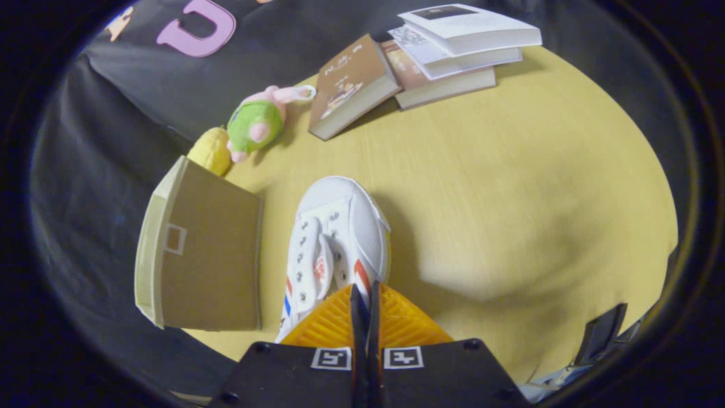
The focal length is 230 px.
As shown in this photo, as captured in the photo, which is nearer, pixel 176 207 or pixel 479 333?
pixel 479 333

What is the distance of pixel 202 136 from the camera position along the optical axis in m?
0.51

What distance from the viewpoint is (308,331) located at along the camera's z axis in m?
0.09

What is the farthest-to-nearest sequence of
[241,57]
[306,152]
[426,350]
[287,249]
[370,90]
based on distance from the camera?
1. [241,57]
2. [306,152]
3. [287,249]
4. [370,90]
5. [426,350]

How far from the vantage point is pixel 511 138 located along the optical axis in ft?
0.74

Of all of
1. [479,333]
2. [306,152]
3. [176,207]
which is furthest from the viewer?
[306,152]

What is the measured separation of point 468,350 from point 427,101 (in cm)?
34.7

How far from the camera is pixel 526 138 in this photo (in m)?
0.22

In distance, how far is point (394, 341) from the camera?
0.08m

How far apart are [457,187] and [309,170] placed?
23.9 centimetres

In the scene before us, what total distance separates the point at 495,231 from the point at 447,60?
262 mm

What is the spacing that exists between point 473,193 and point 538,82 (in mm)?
257

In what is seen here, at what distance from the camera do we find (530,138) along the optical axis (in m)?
0.21

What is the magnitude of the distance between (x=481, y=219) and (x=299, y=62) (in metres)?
0.78

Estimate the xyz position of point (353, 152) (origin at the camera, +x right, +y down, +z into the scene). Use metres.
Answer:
(-0.015, -0.090, 0.339)

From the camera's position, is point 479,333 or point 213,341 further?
point 213,341

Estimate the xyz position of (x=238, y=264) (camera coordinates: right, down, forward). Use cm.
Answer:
(-18.8, 10.6, 29.6)

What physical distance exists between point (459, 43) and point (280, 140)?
406mm

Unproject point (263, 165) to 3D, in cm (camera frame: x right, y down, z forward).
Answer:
(-21.2, -9.4, 45.0)

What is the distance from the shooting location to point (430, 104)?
305 mm

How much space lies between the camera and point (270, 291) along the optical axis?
0.30 meters

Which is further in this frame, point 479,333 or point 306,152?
point 306,152

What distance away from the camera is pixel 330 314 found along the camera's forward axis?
0.10 meters
